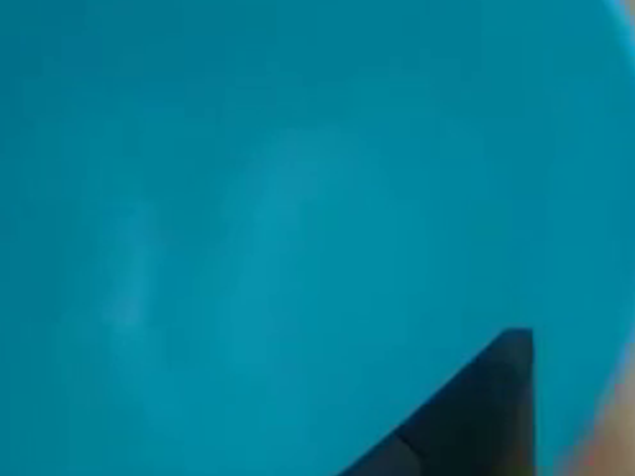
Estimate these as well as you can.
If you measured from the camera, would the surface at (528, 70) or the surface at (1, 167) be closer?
surface at (528, 70)

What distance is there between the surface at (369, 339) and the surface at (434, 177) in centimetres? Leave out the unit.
4.0

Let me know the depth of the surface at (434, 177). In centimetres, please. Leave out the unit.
19.6

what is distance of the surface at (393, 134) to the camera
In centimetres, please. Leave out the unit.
20.0

